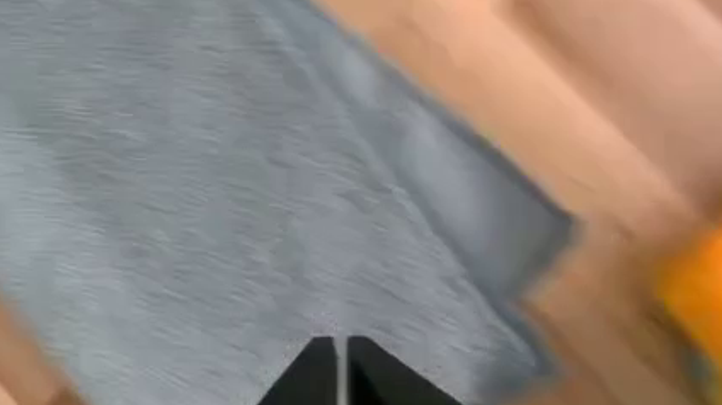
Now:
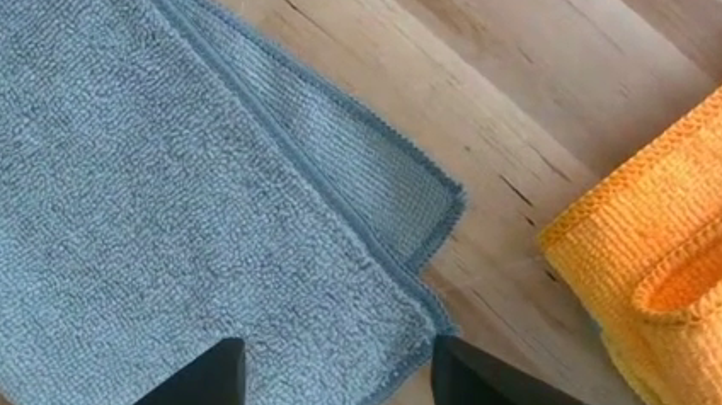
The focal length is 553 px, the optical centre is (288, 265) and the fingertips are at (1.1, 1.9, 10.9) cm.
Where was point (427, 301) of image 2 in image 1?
[523, 332]
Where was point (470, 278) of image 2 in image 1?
[567, 311]
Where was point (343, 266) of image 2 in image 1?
[439, 288]
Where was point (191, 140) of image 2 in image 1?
[294, 148]
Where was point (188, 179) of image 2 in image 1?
[287, 187]
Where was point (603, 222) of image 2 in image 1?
out of view
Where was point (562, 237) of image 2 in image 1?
[684, 277]
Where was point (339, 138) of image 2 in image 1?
[446, 159]
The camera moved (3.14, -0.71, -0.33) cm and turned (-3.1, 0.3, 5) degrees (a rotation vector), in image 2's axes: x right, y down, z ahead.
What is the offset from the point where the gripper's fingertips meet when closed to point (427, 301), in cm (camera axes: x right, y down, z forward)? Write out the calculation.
Match in image 1: (523, 332)
Lens distortion: small
With the camera's turn undone = (523, 332) rotated by (3.1, -0.3, -5) degrees = (522, 281)
Parallax in x = 522 - 427 = 95 px
Pixels from centre = 522 - 288 = 234 px
Depth = (focal length * move right - pixels from centre * move ahead) / parallax = (553 * 3.14 - 234 * (-0.33)) / 95 = (1736.42 - (-77.22)) / 95 = 1813.64 / 95 = 19.1 cm
Right of the camera = (x - centre x) * depth / focal length = (427 - 288) * 19.1 / 553 = 4.8 cm
Down from the camera = (y - centre y) * depth / focal length = (301 - 265) * 19.1 / 553 = 1.2 cm
Offset = (right, down, depth) - fingertips = (4.8, 1.2, 19.1) - (1.1, 1.9, 10.9) = (3.7, -0.7, 8.2) cm
Between the fingers? no
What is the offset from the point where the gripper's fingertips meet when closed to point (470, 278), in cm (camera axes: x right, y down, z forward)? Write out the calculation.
Match in image 1: (567, 311)
Lens distortion: small
With the camera's turn undone = (567, 311) rotated by (3.1, -0.3, -5) degrees = (565, 257)
Parallax in x = 565 - 470 = 95 px
Pixels from centre = 565 - 288 = 277 px
Depth = (focal length * move right - pixels from centre * move ahead) / parallax = (553 * 3.14 - 277 * (-0.33)) / 95 = (1736.42 - (-91.41)) / 95 = 1827.83 / 95 = 19.2 cm
Right of the camera = (x - centre x) * depth / focal length = (470 - 288) * 19.2 / 553 = 6.3 cm
Down from the camera = (y - centre y) * depth / focal length = (278 - 265) * 19.2 / 553 = 0.5 cm
Offset = (right, down, depth) - fingertips = (6.3, 0.5, 19.2) - (1.1, 1.9, 10.9) = (5.2, -1.4, 8.3) cm
Between the fingers? no
